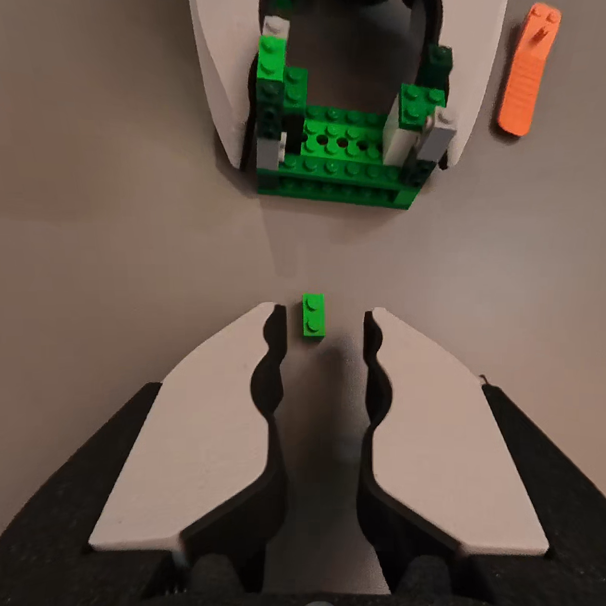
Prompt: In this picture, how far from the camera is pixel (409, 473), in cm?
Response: 7.0 centimeters

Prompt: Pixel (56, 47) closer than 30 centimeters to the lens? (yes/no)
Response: Yes

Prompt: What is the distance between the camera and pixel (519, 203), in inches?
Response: 7.4 inches

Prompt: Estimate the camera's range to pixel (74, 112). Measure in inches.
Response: 7.1 inches

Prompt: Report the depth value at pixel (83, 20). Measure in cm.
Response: 19.5 centimeters

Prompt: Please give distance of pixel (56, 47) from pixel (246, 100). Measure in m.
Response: 0.095 meters

